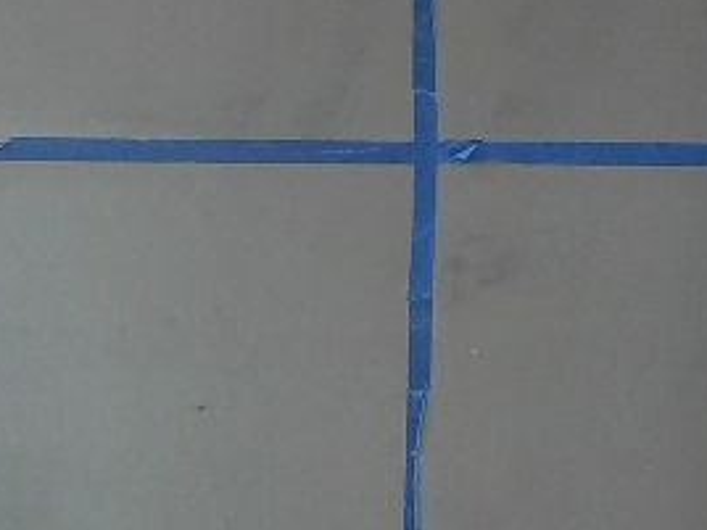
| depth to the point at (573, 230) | 52.4 centimetres |
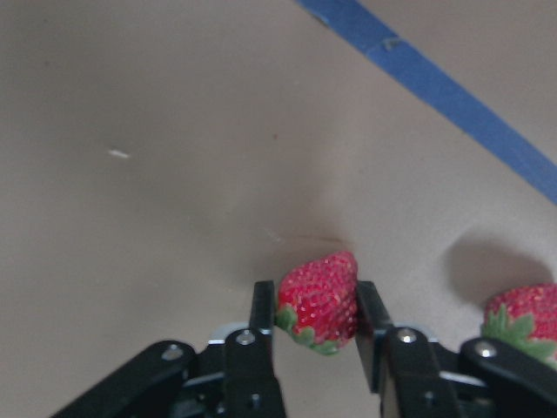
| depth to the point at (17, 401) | 18.8 centimetres |
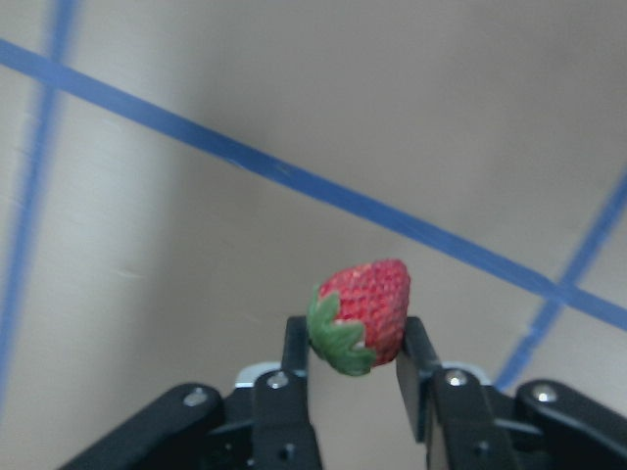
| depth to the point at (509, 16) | 17.8 centimetres |
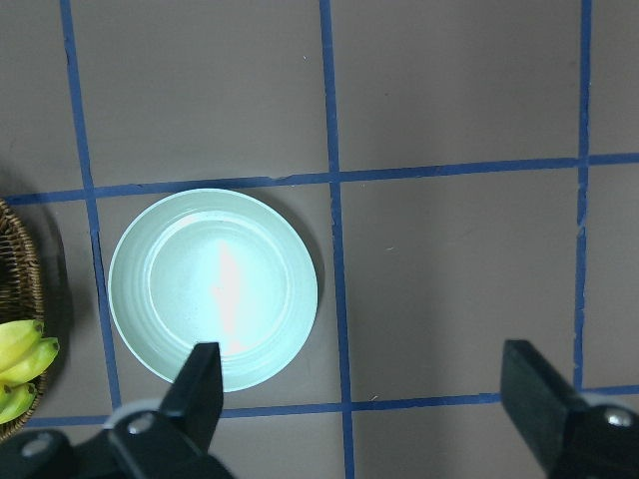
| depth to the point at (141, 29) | 43.2 centimetres |
